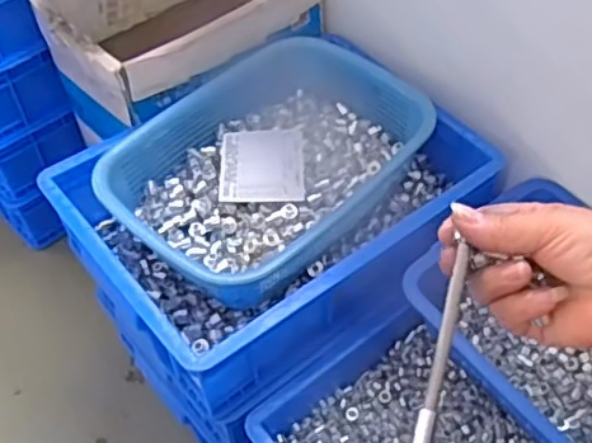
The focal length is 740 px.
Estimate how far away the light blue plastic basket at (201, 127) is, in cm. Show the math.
Edges: (154, 253), (383, 67)
True span ≈ 32.3 cm
Span in the image = sqrt((383 - 154)^2 + (253 - 67)^2) = 295 px
Depth = focal length * true span / span in the image = 740 * 32.3 / 295 = 81.0 cm
